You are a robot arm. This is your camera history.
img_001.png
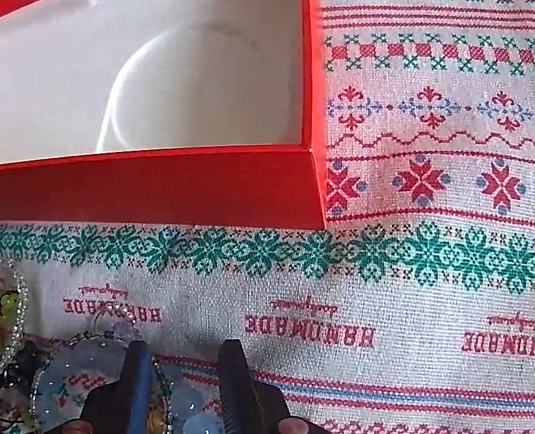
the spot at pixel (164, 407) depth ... 12.0 centimeters.
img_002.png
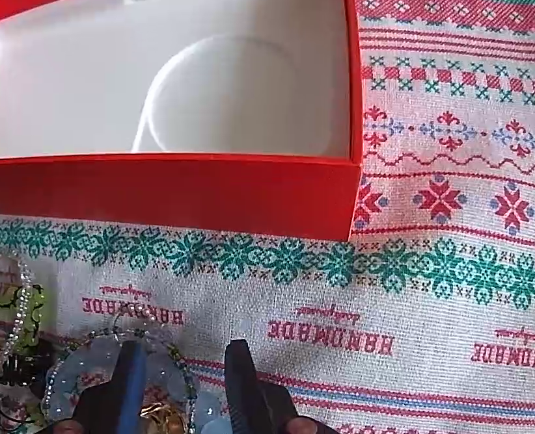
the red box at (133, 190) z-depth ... 11.0 centimeters.
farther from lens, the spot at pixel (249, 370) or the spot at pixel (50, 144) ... The spot at pixel (50, 144).
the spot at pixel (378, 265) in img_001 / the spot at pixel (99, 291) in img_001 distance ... 9.8 centimeters.
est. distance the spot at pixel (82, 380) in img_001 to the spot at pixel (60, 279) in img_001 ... 4.1 centimeters.
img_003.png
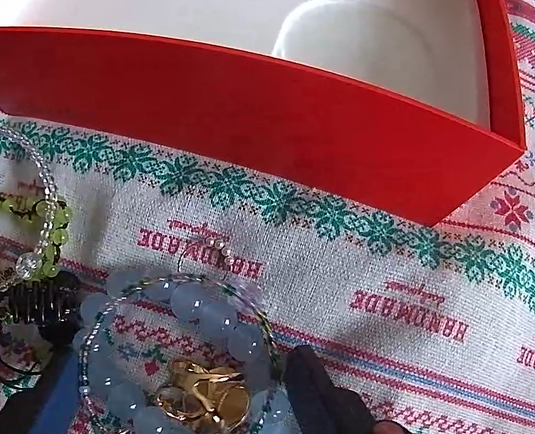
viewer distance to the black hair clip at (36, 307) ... 11.2 centimeters.
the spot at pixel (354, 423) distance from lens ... 7.9 centimeters.
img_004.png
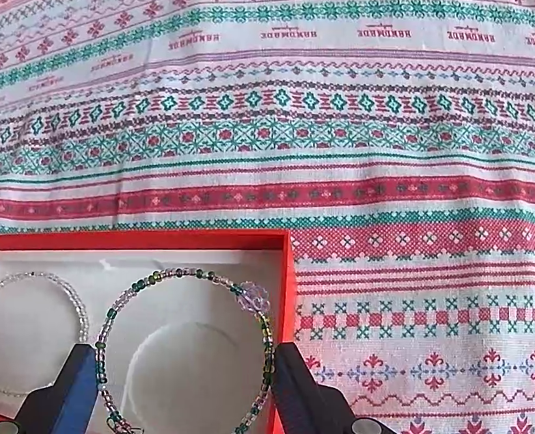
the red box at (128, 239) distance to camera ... 16.9 centimeters.
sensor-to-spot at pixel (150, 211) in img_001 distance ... 12.3 centimeters.
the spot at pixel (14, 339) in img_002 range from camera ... 14.1 centimeters.
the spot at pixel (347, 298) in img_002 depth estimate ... 12.2 centimeters.
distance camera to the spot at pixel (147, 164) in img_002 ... 9.3 centimeters.
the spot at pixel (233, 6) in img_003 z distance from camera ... 11.9 centimeters.
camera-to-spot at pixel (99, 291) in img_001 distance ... 13.6 centimeters.
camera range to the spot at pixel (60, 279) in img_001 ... 13.9 centimeters.
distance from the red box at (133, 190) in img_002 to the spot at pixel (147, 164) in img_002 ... 2.0 centimeters.
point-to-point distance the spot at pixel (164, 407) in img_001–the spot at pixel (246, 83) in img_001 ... 10.5 centimeters.
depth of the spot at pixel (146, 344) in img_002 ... 13.5 centimeters.
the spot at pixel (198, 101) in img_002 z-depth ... 12.1 centimeters.
